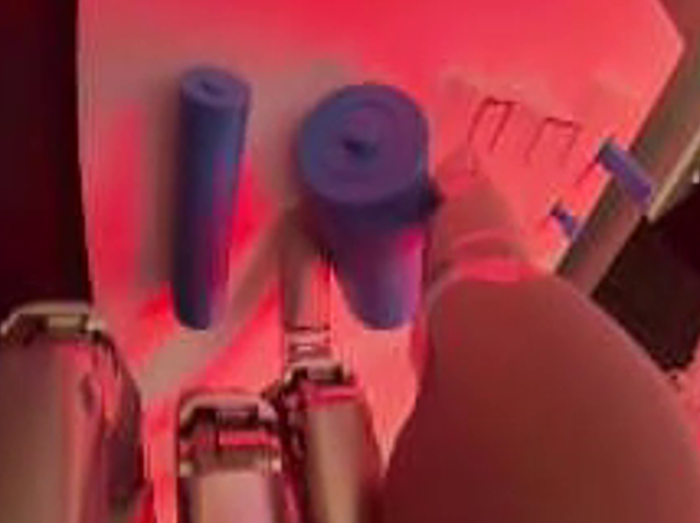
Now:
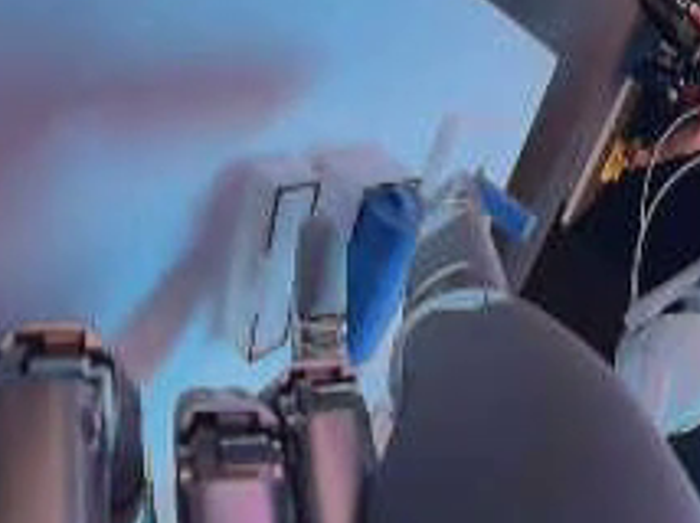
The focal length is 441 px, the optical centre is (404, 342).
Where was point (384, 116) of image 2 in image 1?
[555, 56]
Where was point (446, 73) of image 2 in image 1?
[604, 32]
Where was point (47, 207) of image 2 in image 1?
[311, 43]
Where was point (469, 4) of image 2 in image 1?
out of view
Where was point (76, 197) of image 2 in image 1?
[335, 43]
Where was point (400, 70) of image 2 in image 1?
[575, 19]
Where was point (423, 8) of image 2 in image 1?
out of view
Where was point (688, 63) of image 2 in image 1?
out of view
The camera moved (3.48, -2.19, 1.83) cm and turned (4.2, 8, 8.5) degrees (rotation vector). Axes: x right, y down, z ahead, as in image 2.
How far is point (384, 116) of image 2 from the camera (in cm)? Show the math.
Same point in image 1: (555, 56)
Lens distortion: too large to triangulate
Depth ≈ 16.8 cm
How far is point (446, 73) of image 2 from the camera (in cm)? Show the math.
Same point in image 1: (604, 32)
Lens distortion: too large to triangulate
Depth ≈ 19.0 cm
